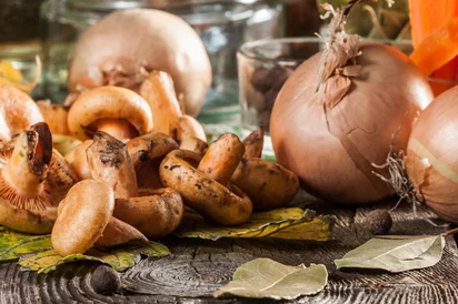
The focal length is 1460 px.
closest between the brown mushroom at [18, 180] and the small glass bowl: The brown mushroom
the small glass bowl end-to-end length: 9 cm
depth to the onion with dry root at [348, 114]: 65 cm
